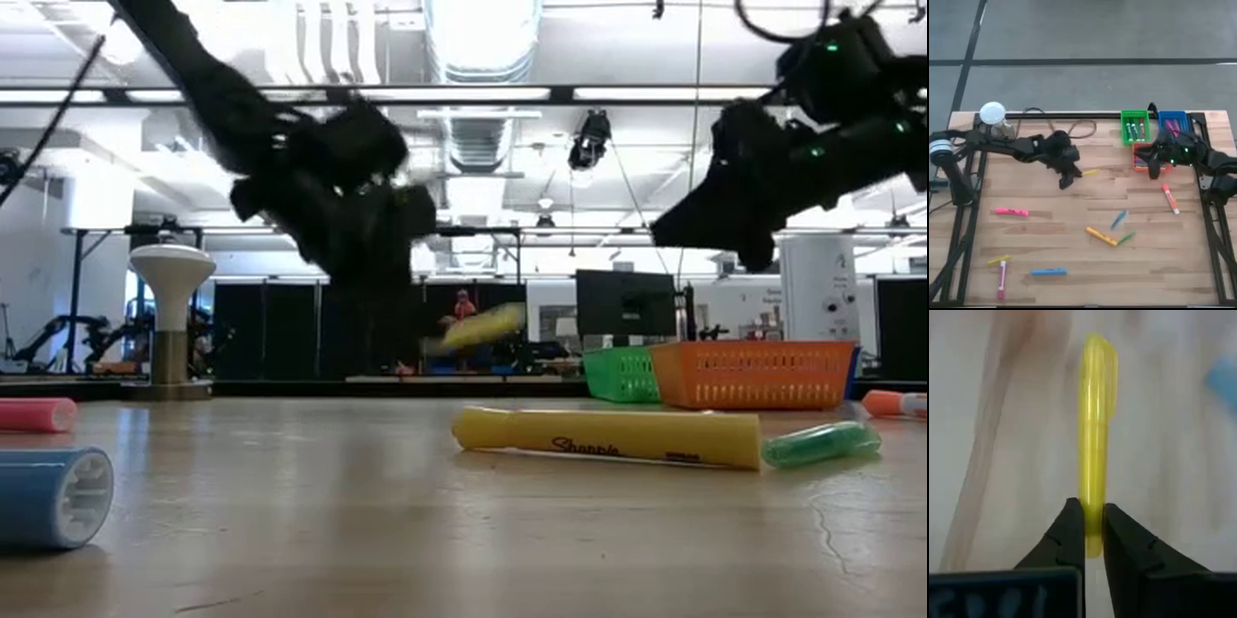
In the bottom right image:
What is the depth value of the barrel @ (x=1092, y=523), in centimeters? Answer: about 9.7 centimeters
